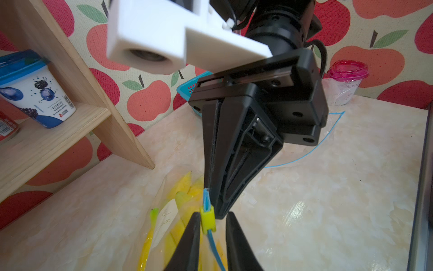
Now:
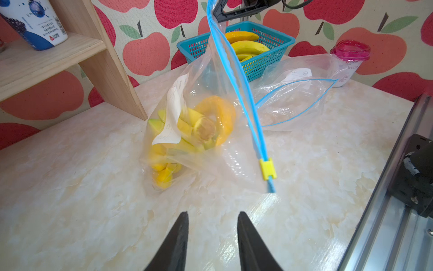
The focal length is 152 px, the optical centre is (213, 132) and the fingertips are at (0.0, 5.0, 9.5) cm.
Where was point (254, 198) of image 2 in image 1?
[277, 250]
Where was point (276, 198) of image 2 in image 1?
[303, 247]
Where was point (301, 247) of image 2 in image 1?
out of view
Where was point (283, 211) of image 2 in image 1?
[314, 264]
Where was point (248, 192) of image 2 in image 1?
[270, 243]
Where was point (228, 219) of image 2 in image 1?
out of view
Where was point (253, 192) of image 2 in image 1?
[275, 242]
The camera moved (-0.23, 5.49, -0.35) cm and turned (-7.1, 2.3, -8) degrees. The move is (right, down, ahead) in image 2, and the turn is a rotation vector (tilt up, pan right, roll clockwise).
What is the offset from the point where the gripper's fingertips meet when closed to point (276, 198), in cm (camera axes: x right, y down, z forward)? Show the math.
Same point in image 1: (303, 247)
Lens distortion: small
Without the rotation = (303, 247) rotated by (7.1, -2.3, 8) degrees = (274, 227)
Shift in y = 227 - 198 = 29 px
Pixels from centre = 227 - 132 = 95 px
Depth = (focal length * move down - pixels from centre * move ahead) / shift = (152 * 5.49 - 95 * (-0.35)) / 29 = (834.48 - (-33.25)) / 29 = 867.73 / 29 = 29.9 cm
Right of the camera: about 12.5 cm
Down from the camera: about 12.1 cm
Offset = (right, down, depth) - fingertips = (12.5, 12.1, 29.9) - (0.0, 5.0, 9.5) = (12.5, 7.1, 20.4) cm
Between the fingers? no
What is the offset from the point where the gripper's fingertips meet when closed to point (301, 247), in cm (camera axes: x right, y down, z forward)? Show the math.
Same point in image 1: out of view, so can't triangulate
Depth: about 25.9 cm
Right of the camera: about 15.0 cm
Down from the camera: about 18.3 cm
Offset = (right, down, depth) - fingertips = (15.0, 18.3, 25.9) - (0.0, 5.0, 9.5) = (15.0, 13.3, 16.4) cm
Between the fingers? no
